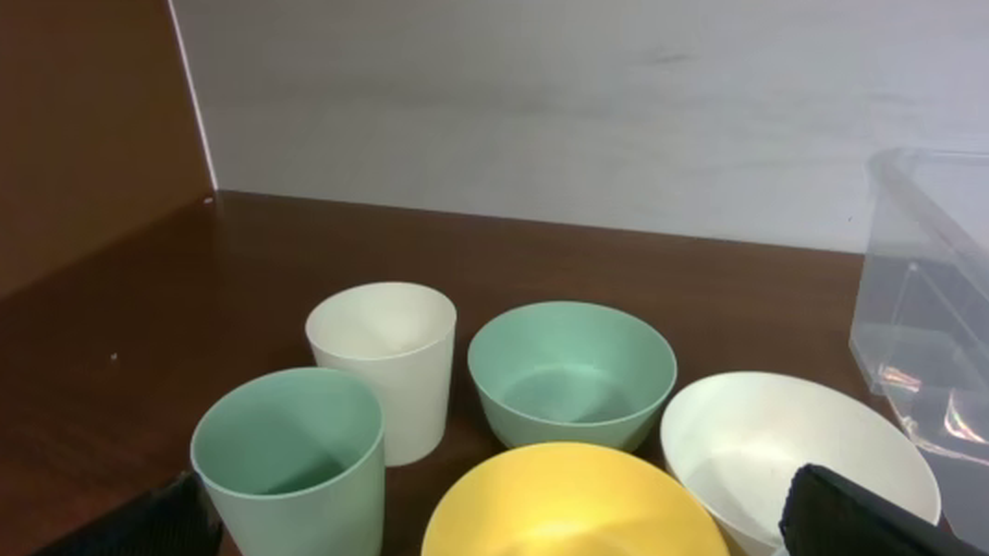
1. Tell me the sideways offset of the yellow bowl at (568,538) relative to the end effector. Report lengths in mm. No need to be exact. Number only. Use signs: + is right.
30
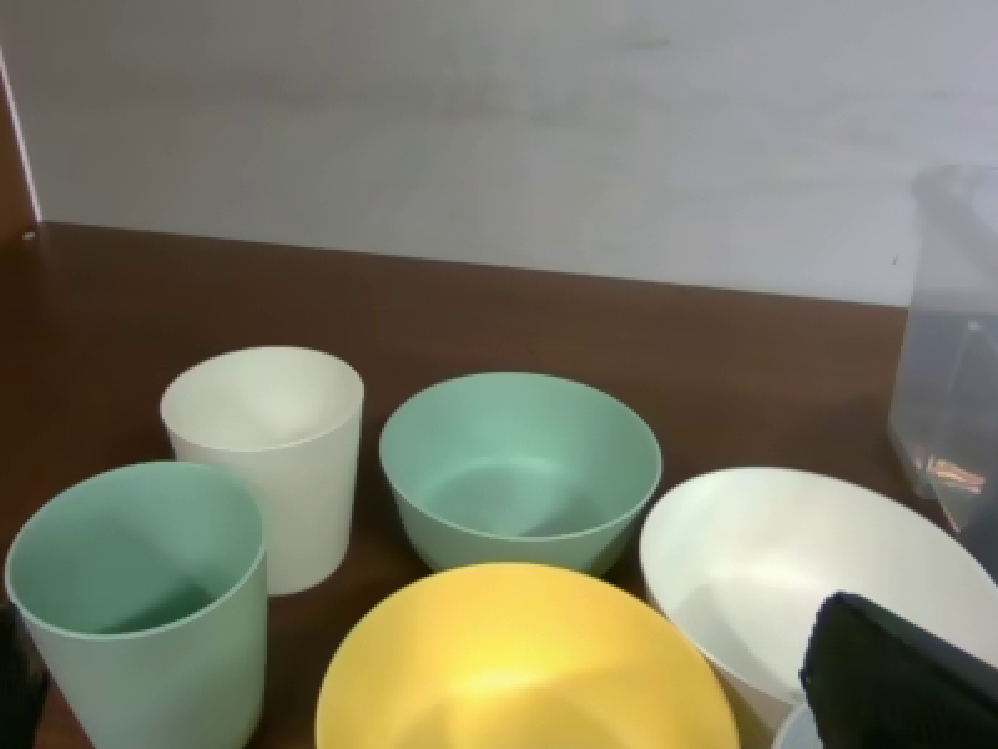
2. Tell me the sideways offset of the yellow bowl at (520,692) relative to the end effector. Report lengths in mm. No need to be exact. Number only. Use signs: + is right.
32
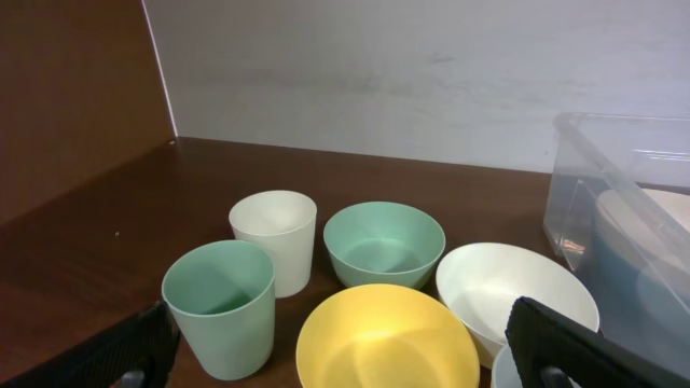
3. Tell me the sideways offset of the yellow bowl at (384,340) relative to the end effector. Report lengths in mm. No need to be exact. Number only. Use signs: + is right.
32
